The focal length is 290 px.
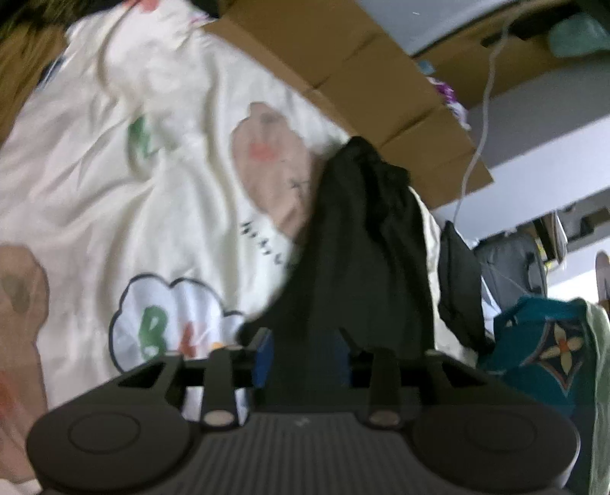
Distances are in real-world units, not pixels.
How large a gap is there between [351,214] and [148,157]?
26.2cm

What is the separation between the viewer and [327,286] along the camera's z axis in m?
0.300

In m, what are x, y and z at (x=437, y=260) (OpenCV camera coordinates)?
(0.288, -0.011, 0.550)

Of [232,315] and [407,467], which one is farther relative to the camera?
[232,315]

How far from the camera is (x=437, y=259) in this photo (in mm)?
550

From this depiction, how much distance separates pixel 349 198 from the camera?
0.382m

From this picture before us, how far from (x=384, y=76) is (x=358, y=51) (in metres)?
0.086

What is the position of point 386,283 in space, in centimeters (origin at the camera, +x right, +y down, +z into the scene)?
(11.5, 2.5, 37.4)

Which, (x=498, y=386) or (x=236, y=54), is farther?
(x=236, y=54)

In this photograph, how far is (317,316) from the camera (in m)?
0.278

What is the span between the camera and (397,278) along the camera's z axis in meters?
0.395

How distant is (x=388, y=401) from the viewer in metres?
0.066

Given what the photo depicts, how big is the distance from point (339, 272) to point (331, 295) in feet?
0.107

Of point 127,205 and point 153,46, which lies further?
point 153,46

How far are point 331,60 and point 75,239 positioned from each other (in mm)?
652

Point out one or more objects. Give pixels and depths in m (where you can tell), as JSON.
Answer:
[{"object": "black garment", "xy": [362, 243], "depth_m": 0.370}, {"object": "teal patterned cloth", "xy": [549, 342]}]

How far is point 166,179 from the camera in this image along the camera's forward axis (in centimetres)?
23.5

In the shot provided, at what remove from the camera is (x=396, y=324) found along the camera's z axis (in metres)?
0.365
